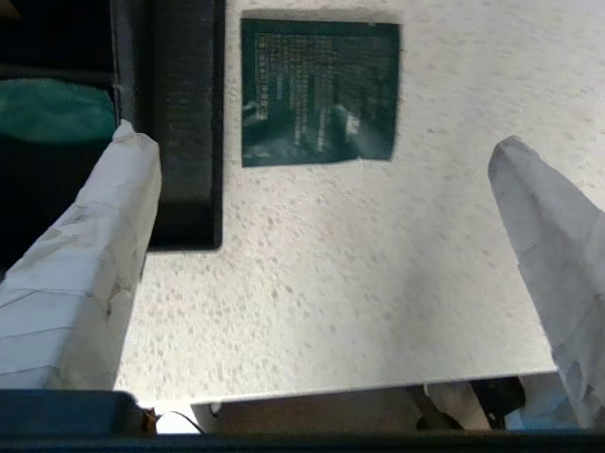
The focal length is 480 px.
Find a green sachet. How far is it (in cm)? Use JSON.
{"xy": [319, 65], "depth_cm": 23.0}
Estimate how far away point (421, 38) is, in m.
0.24
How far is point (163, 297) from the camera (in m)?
0.25
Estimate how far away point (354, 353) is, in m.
0.28
